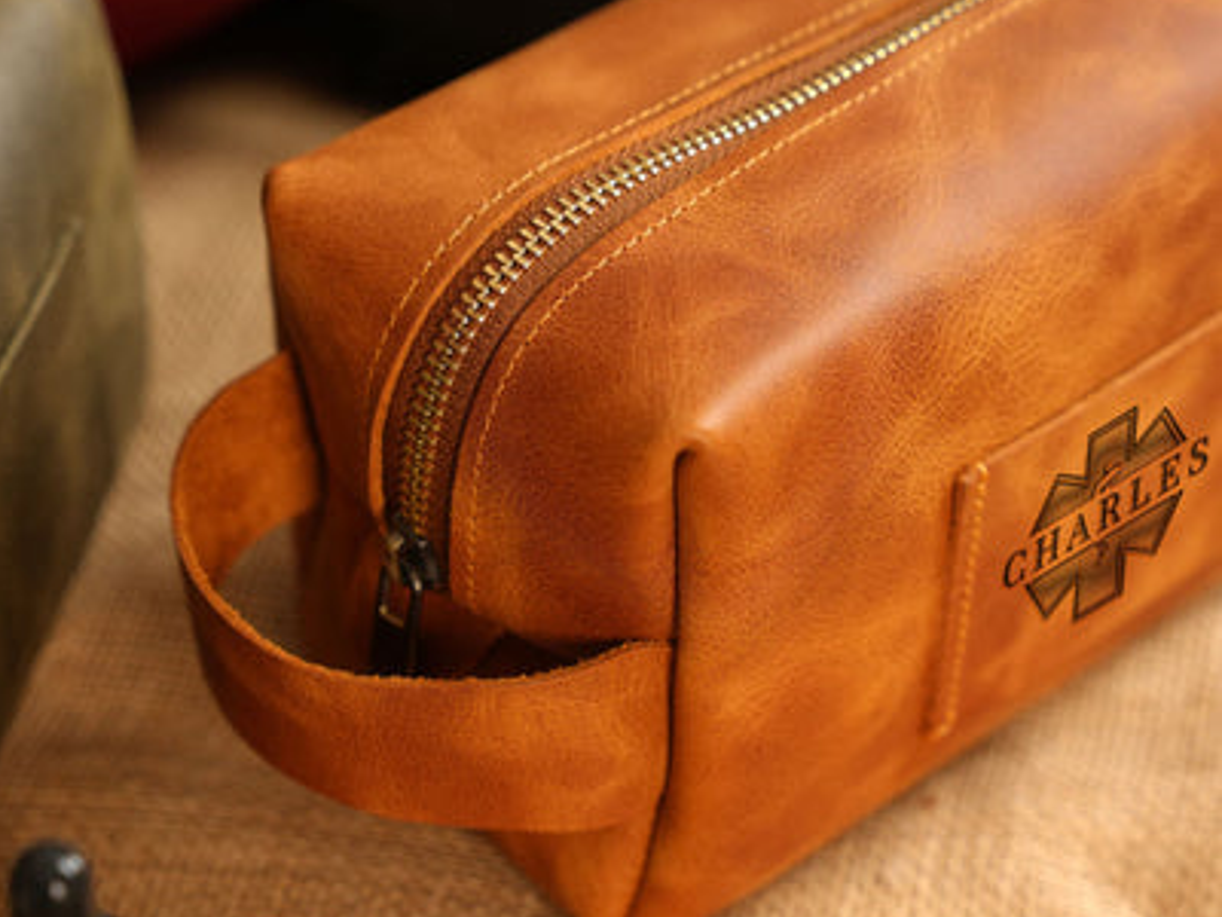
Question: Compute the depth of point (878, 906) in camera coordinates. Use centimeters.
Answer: 71.3 centimeters

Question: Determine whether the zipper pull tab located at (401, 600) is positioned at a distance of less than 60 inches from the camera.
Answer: yes

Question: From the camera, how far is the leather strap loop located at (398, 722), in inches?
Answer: 24.9 inches

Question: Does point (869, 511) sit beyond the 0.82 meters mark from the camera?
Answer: no

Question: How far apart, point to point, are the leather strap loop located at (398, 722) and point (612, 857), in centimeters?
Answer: 6.4 centimeters

